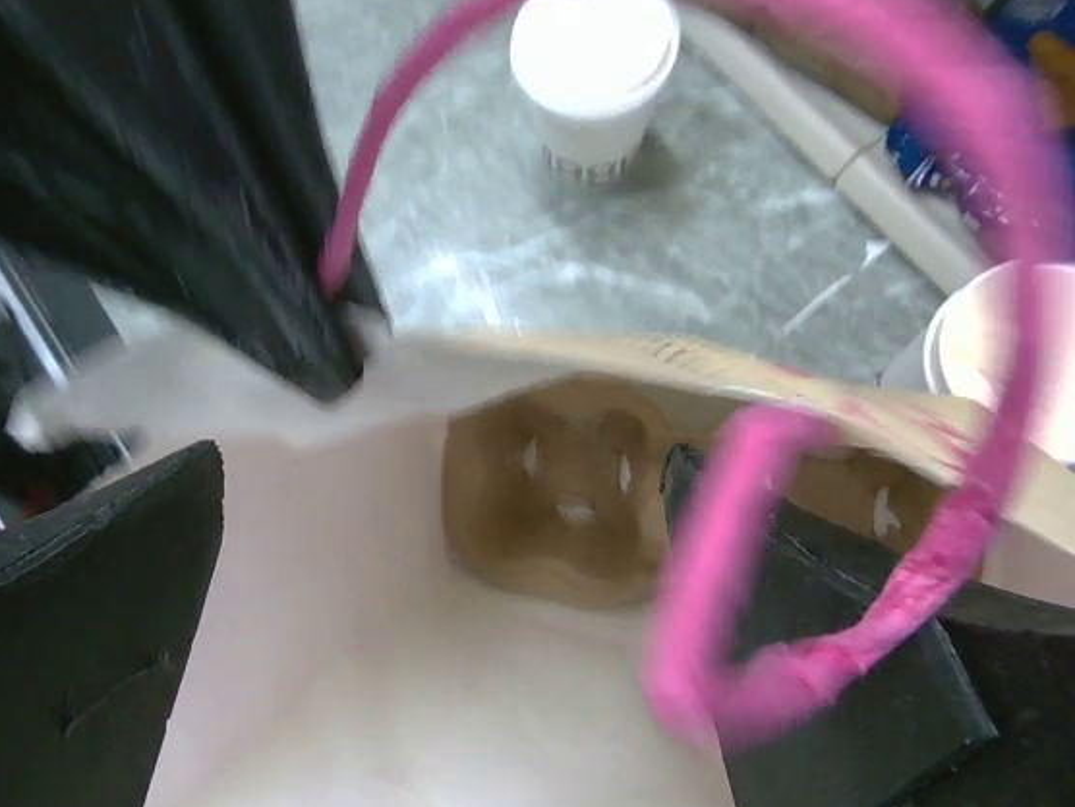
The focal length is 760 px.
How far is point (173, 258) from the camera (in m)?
0.11
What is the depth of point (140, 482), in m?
0.12
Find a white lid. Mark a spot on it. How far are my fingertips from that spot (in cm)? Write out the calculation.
Where the fingertips would meet: pixel (443, 456), depth ≈ 14.9 cm
White lid: pixel (596, 35), depth ≈ 39.9 cm
Ahead = object depth - fingertip depth = 39.9 - 14.9 = 25.0 cm
Right of the fingertips ≈ 7.2 cm
Down from the fingertips ≈ -19.0 cm
Total distance = sqrt(ahead^2 + right^2 + down^2) = sqrt(25.0^2 + 7.2^2 + (-19.0)^2) = 32.2 cm
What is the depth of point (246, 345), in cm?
12.2
